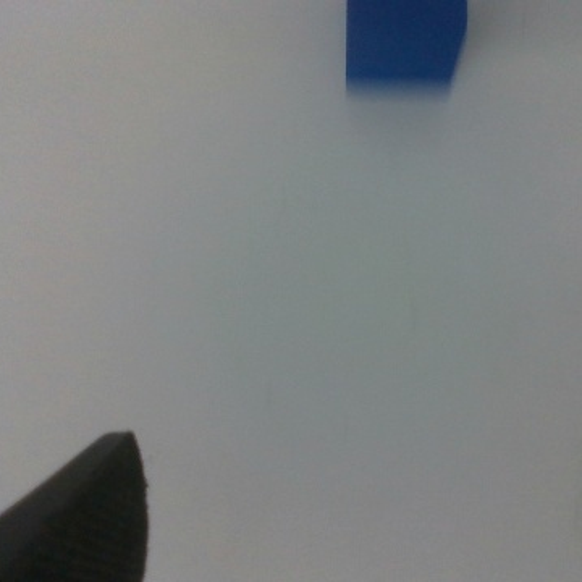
From the fingertips, the distance to the blue cube comes to 233 millimetres.
